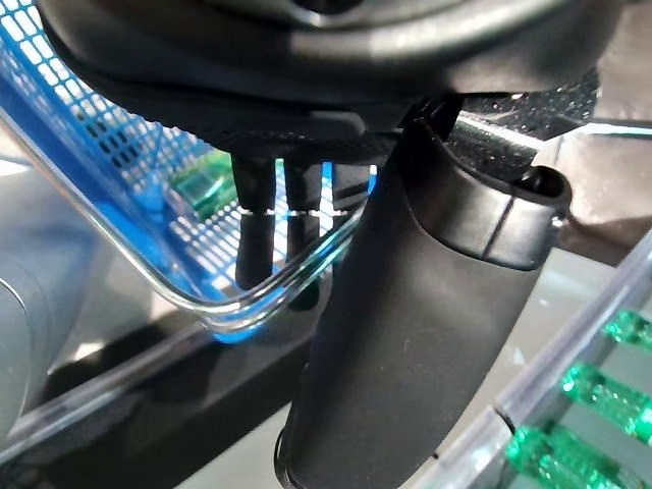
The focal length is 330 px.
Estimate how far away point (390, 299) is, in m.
0.08
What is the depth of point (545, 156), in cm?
100.1
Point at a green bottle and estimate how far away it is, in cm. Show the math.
Pixel: (618, 402)
Edge pixels: (604, 417), (622, 384)
Size in the image = sqrt((622 - 604)^2 + (417 - 384)^2) = 38 px
True size ≈ 5.2 cm
Depth = focal length * true size / size in the image = 330 * 5.2 / 38 = 45.2 cm
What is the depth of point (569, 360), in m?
0.49
